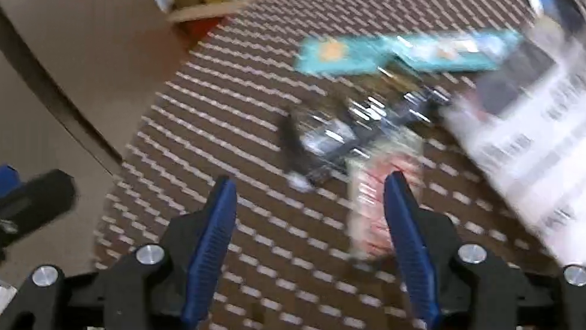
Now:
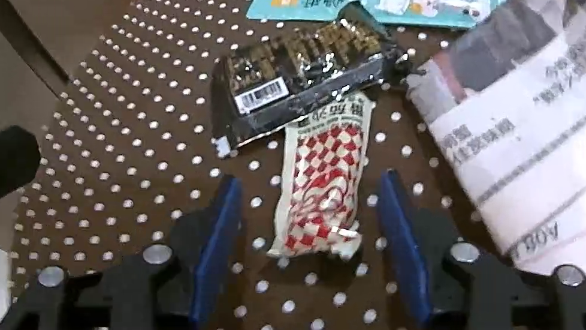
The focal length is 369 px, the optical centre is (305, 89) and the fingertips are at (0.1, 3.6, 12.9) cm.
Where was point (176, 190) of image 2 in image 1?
[256, 218]
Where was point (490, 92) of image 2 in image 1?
[509, 115]
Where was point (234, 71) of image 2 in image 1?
[301, 120]
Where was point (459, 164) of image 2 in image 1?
[494, 175]
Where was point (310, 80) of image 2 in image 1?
[364, 121]
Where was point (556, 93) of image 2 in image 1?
[561, 110]
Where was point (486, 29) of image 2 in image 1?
[500, 65]
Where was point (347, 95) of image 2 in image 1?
[395, 129]
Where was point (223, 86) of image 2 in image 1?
[293, 133]
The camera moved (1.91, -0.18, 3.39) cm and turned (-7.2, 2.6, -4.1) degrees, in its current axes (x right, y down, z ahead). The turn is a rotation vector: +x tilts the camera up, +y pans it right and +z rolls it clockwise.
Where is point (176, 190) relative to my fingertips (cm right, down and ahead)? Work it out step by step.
Same point in image 1: (256, 218)
Lens distortion: too large to triangulate
Depth ≈ 14.1 cm
Right of the camera ≈ -5.3 cm
Down from the camera ≈ 4.1 cm
From the fingertips = (right, down, depth) - fingertips = (-5.3, 4.1, 14.1) - (0.1, 3.6, 12.9) = (-5.4, 0.5, 1.2) cm
Would the fingertips close on that exact spot? no
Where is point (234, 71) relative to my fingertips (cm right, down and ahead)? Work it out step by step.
Same point in image 1: (301, 120)
Lens distortion: small
Without the rotation = (301, 120) rotated by (7.2, -2.6, 4.1) degrees = (284, 73)
Shift in x = 284 - 234 = 50 px
Pixels from centre = 284 - 305 = -21 px
Depth = (focal length * move right - pixels from centre * move ahead) / shift = (369 * 1.91 - (-21) * 3.39) / 50 = (704.79 - (-71.19)) / 50 = 775.98 / 50 = 15.5 cm
Right of the camera = (x - centre x) * depth / focal length = (234 - 305) * 15.5 / 369 = -3.0 cm
Down from the camera = (y - centre y) * depth / focal length = (71 - 89) * 15.5 / 369 = -0.8 cm
From the fingertips = (right, down, depth) - fingertips = (-3.0, -0.8, 15.5) - (0.1, 3.6, 12.9) = (-3.1, -4.4, 2.6) cm
Would the fingertips close on that exact spot? no
